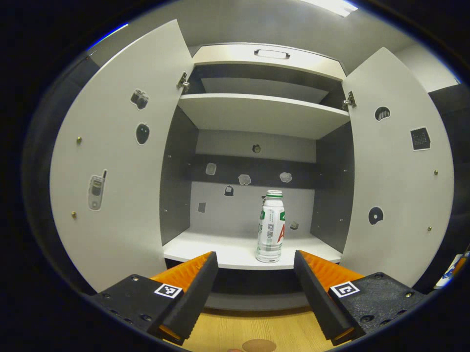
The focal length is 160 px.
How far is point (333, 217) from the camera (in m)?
0.437
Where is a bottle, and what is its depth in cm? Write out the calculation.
Pixel: (271, 214)
Edge pixels: (259, 224), (285, 227)
Span in pixels = √((285 − 259)² + (227 − 224)²) = 26 px
Physical span ≈ 5.9 cm
Depth = focal length × physical span / span in pixels = 160 × 5.9 / 26 = 36.3 cm
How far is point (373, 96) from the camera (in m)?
0.244
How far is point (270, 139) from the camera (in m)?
0.608
